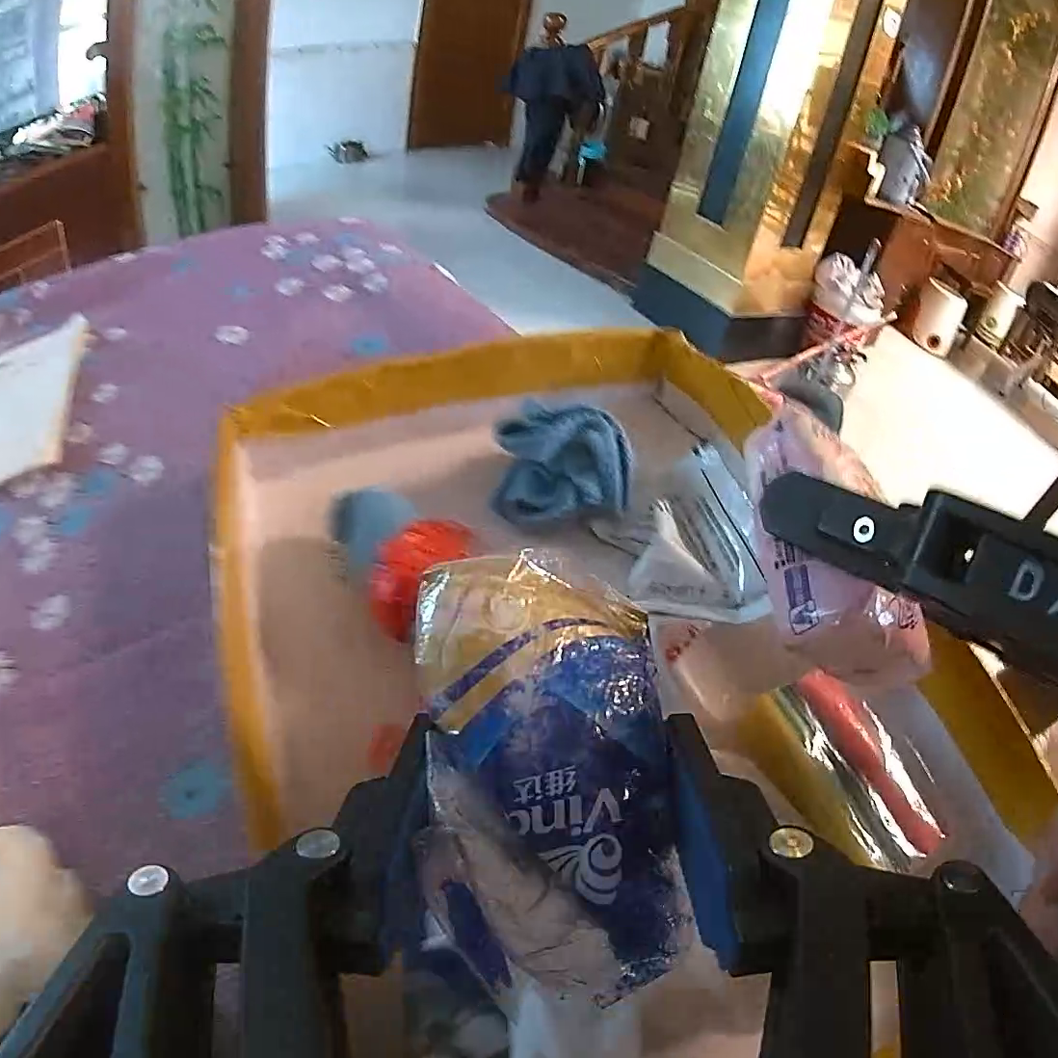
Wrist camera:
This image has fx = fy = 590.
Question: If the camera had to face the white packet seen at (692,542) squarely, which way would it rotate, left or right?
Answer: right

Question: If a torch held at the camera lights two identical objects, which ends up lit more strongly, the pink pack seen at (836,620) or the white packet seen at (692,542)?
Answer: the pink pack

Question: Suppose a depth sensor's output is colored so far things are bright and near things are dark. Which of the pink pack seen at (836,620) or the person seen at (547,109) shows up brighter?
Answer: the person

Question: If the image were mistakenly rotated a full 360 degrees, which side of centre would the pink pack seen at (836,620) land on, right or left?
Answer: right

